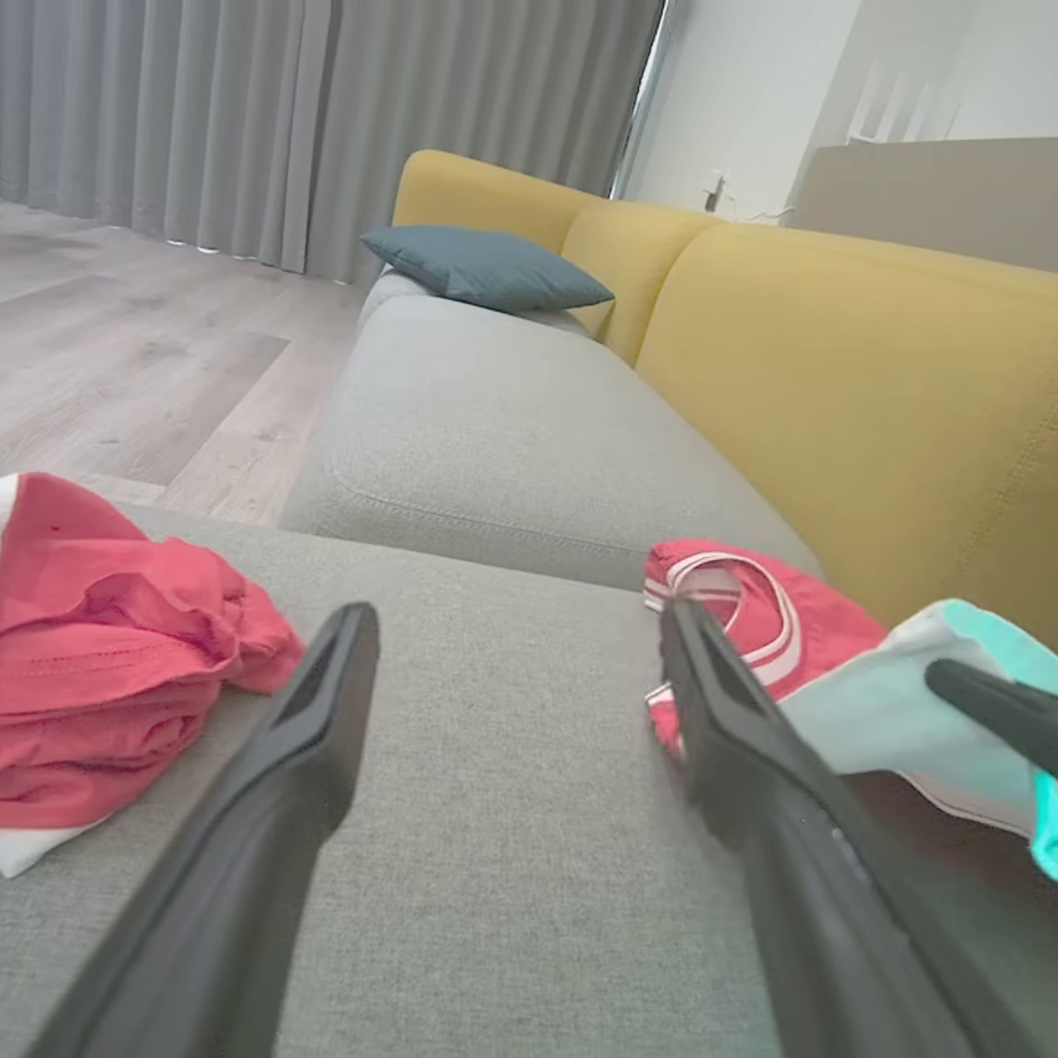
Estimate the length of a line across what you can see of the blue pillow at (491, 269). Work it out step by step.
Actual span ≈ 64.7 cm
Edge pixels: (362, 238), (612, 298)
Span in pixels = sqrt((612 - 362)^2 + (298 - 238)^2) = 257 px
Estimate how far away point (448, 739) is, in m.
0.310
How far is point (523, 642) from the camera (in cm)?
39.6
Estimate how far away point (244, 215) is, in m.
3.323
